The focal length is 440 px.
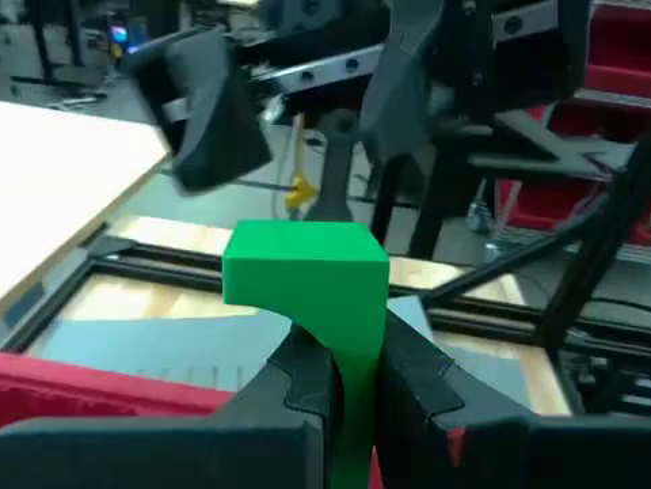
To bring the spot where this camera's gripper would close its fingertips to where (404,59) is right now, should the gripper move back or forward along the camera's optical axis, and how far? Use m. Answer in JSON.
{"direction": "forward", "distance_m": 0.029}

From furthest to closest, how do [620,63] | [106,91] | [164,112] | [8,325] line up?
1. [106,91]
2. [620,63]
3. [8,325]
4. [164,112]

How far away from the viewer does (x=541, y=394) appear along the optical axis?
2.007 feet

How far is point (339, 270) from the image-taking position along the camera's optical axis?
0.078 meters

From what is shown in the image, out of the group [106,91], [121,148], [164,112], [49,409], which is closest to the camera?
[164,112]

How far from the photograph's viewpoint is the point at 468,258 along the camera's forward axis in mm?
2295

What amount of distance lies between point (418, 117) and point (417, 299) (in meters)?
0.539

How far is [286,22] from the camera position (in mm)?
190

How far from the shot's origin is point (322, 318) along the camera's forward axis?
0.081 metres

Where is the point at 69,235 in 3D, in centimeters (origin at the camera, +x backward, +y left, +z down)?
(-71.6, 43.0, -1.5)

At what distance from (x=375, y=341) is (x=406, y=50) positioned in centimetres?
10.1

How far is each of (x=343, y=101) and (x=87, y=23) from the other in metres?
4.829

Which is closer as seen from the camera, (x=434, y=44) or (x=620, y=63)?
(x=434, y=44)

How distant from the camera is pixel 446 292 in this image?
66.4cm

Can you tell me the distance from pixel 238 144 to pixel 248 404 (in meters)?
0.125

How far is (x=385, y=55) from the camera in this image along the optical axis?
0.142m

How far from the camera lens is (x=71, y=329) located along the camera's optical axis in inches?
23.30

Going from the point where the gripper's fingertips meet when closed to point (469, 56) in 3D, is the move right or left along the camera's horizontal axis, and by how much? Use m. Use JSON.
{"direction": "right", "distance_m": 0.046}

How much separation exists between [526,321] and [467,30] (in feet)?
2.154

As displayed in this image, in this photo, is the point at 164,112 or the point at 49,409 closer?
the point at 164,112

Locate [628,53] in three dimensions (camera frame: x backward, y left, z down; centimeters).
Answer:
(-181.9, -122.1, -76.9)

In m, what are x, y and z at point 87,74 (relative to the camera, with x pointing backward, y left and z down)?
(-3.953, 2.206, -1.575)

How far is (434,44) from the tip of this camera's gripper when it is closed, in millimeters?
106

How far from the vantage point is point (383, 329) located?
0.081m

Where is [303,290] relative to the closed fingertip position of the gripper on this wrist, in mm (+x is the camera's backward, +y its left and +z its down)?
(30, 9, -12)
